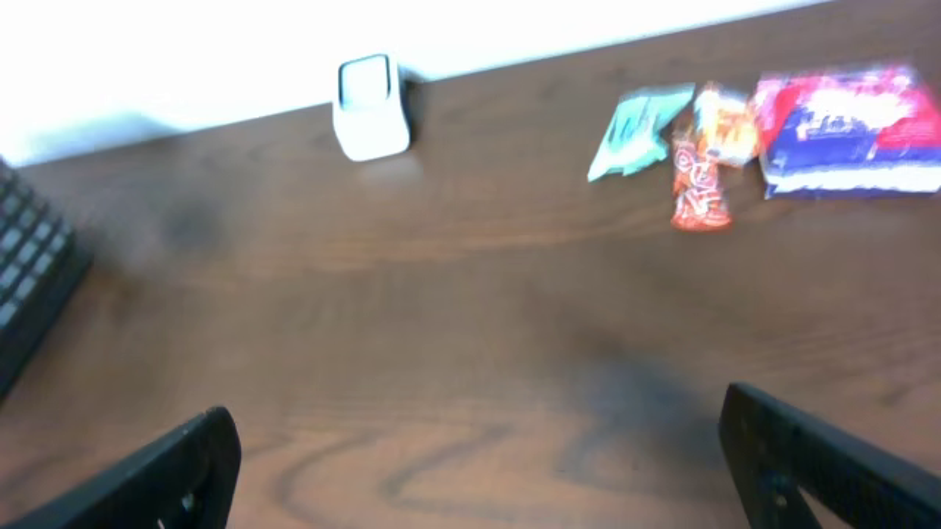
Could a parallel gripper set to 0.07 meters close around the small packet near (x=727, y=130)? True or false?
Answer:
True.
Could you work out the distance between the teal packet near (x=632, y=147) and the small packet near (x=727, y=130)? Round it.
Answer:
0.09 meters.
